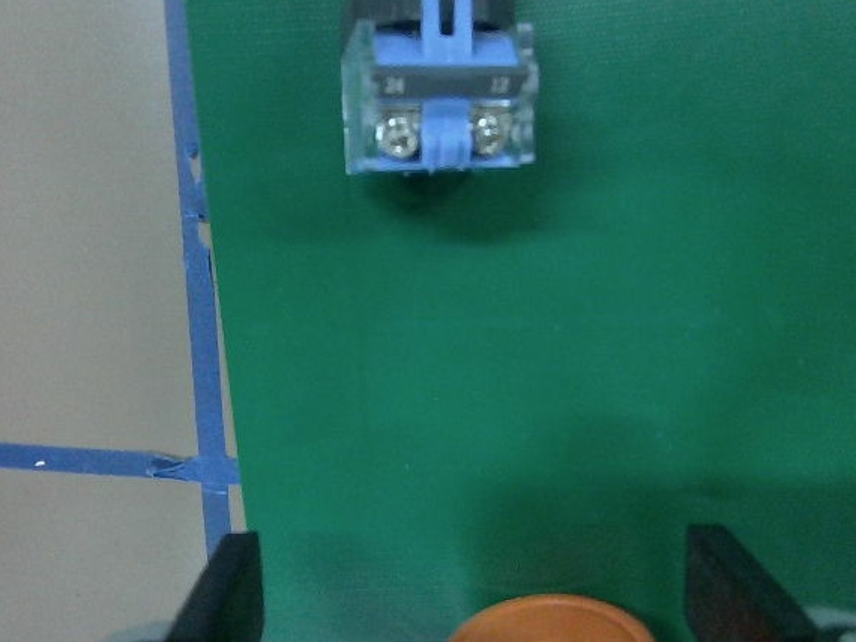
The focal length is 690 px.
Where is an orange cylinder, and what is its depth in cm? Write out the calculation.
Location: (541, 627)
Edges: (463, 623), (645, 623)
Apparent size = 645 − 463 = 182 px
Real size ≈ 4.2 cm
Depth = focal length × real size ÷ apparent size = 690 × 4.2 ÷ 182 = 15.9 cm
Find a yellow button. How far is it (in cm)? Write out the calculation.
Location: (439, 77)
Edges: (343, 54), (535, 54)
Apparent size = 535 − 343 = 192 px
Real size ≈ 3.9 cm
Depth = focal length × real size ÷ apparent size = 690 × 3.9 ÷ 192 = 14.0 cm
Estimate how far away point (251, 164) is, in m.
0.16
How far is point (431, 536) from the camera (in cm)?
16.5
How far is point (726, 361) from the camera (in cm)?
14.9
